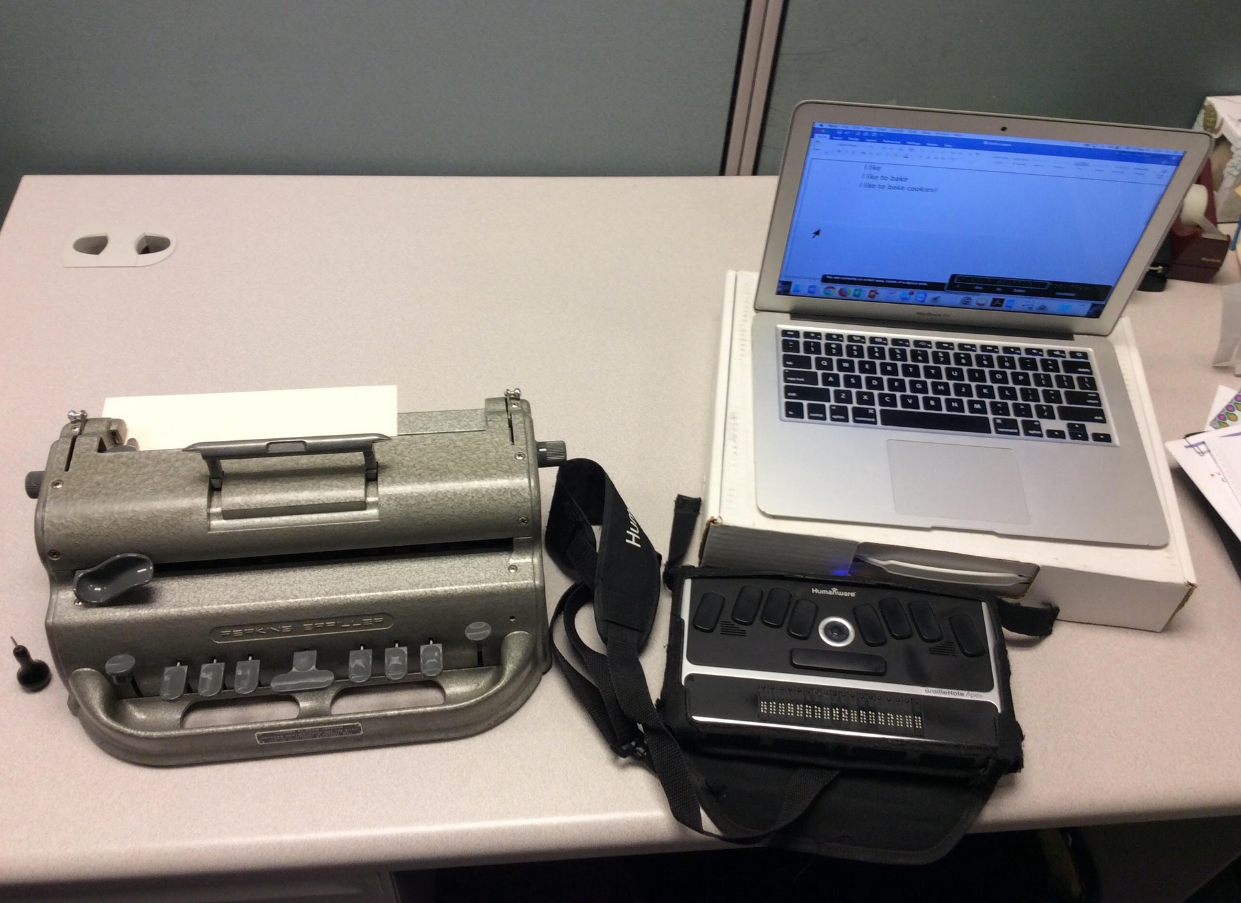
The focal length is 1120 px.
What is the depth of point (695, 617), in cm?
79.0
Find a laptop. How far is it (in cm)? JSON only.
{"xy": [961, 322], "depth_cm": 97.0}
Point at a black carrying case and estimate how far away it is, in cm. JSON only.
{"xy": [759, 757], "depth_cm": 75.4}
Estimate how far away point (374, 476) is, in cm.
74.5
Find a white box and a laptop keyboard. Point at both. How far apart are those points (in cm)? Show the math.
White box: pixel (935, 550), depth ≈ 82.2 cm
Laptop keyboard: pixel (941, 386), depth ≈ 92.6 cm
Offset in the image plane ≈ 13.0 cm
Depth offset = 92.6 − 82.2 = 10.4 cm
Distance = √(offset in the image plane² + depth offset²) = √(13.0² + 10.4²) = 16.6 cm
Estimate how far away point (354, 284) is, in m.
1.09
